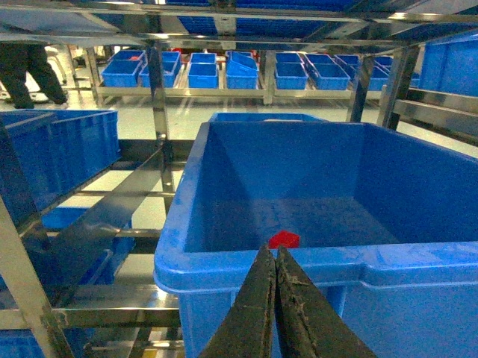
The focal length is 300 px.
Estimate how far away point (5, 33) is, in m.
0.647
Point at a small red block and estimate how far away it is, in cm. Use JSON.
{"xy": [289, 240], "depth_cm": 44.2}
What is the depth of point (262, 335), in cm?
6.2
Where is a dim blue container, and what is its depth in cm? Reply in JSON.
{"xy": [415, 265], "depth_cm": 16.3}
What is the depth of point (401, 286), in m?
0.166
